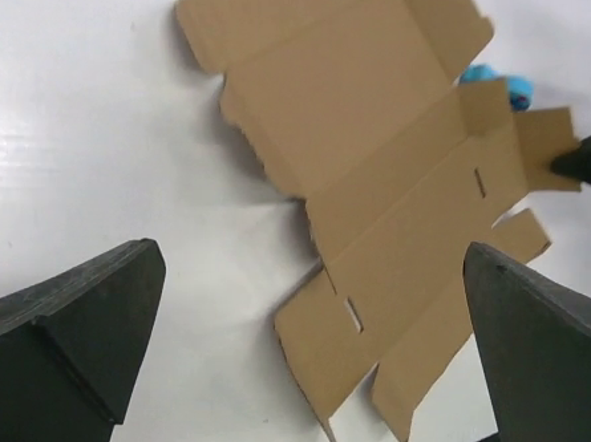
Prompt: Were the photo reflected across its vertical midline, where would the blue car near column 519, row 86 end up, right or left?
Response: left

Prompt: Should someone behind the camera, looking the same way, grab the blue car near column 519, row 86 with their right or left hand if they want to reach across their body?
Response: left

